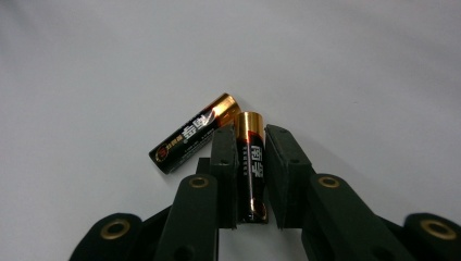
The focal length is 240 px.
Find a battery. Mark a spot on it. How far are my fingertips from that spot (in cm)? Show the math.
Where the fingertips would meet: pixel (248, 144), depth ≈ 11.2 cm
Battery: pixel (176, 149), depth ≈ 11.1 cm
Forward = object depth - fingertip depth = 11.1 - 11.2 = -0.1 cm
Right of the fingertips ≈ -3.4 cm
Down from the fingertips ≈ 0.3 cm
Total distance = √(forward² + right² + down²) = √((-0.1)² + (-3.4)² + 0.3²) = 3.4 cm
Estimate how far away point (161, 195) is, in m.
0.114
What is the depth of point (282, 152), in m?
0.075
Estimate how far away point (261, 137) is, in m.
0.095
